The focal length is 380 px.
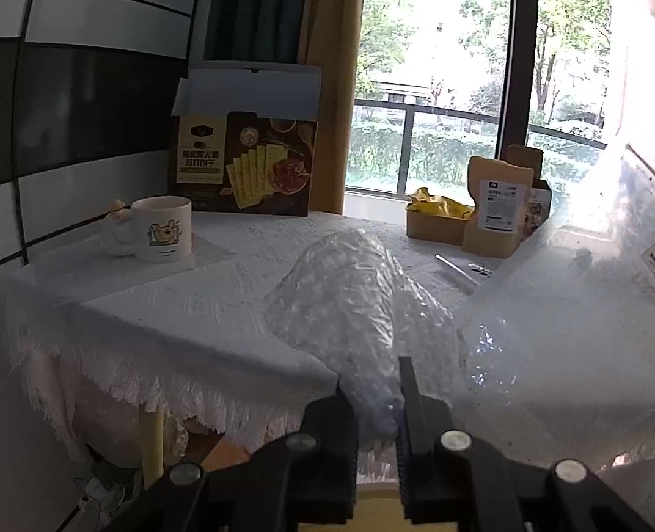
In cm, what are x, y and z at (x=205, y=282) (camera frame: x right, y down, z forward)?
(-16.4, 2.1, 48.5)

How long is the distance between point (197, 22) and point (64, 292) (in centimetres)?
82.0

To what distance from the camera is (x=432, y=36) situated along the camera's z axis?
211.8 centimetres

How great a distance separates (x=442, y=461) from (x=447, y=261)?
588 millimetres

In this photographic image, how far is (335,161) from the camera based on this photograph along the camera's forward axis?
892 mm

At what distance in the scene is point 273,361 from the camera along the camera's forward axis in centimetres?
34.0

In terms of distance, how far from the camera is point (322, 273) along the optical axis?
13.1 cm

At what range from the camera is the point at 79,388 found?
57.0 centimetres

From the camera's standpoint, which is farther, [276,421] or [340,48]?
[340,48]

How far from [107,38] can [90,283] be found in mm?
548

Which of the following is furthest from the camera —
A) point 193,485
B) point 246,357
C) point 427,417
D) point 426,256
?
point 426,256

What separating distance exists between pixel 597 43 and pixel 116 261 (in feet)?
9.607

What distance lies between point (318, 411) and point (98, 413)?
69.7cm

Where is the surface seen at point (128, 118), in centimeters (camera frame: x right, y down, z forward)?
(-47.4, -34.2, 74.4)

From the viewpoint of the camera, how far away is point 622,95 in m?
1.826

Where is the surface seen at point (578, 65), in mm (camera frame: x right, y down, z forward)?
(1672, -1408, 1883)

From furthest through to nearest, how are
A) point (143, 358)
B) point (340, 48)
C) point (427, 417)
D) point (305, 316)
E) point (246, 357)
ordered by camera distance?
point (340, 48) > point (143, 358) > point (246, 357) > point (305, 316) > point (427, 417)

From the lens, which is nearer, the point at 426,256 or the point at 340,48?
the point at 426,256

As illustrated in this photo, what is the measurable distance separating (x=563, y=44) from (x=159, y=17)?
8.161 ft

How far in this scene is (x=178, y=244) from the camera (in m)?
0.537

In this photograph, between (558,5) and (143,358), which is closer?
(143,358)

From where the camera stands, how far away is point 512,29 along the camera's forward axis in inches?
30.67

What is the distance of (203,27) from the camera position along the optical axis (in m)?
0.838
